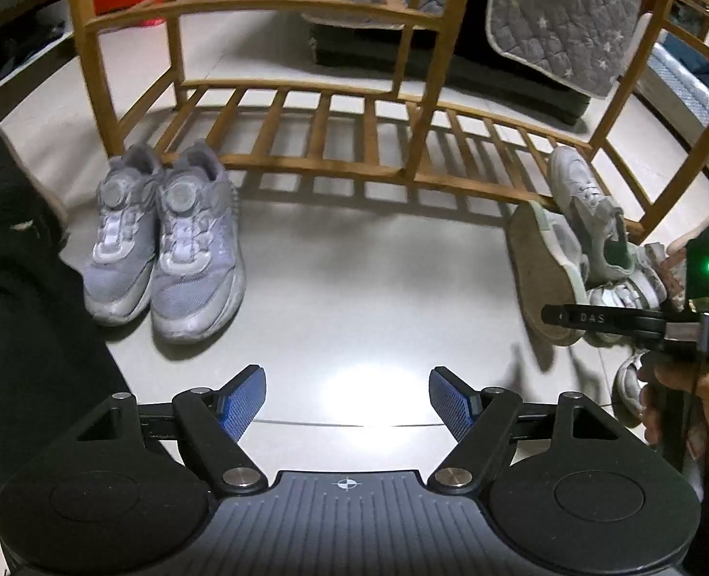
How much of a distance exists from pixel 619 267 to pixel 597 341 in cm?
9.4

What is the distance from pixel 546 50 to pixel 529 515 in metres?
0.798

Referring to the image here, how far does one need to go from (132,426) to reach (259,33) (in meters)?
1.035

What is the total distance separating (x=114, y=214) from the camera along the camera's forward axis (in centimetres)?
28.2

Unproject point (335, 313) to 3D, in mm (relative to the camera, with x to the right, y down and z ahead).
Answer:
(-18, 24, 341)

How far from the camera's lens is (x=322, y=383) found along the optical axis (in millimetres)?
300

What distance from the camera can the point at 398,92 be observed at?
0.500 meters

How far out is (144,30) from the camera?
0.828 meters

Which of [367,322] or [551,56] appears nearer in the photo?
[367,322]

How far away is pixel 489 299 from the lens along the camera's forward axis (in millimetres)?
375

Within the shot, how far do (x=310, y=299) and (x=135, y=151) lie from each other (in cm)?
25.3

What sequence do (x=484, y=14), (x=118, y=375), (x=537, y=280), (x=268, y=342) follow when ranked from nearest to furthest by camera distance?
(x=118, y=375), (x=268, y=342), (x=537, y=280), (x=484, y=14)

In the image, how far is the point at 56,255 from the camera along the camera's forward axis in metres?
0.262

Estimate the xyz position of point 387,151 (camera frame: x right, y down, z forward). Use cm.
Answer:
(4.9, -19.8, 49.7)

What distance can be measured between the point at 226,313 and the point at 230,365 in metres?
0.046

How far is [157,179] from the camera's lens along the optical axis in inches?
12.15

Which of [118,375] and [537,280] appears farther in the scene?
[537,280]

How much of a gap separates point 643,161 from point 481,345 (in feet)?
2.841

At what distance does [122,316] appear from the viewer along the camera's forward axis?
273 millimetres

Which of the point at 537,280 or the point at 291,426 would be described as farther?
the point at 537,280

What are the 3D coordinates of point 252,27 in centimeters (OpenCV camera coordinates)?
(-29.2, -75.1, 80.9)

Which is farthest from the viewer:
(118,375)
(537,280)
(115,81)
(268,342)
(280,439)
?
(115,81)

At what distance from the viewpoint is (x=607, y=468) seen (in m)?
0.053
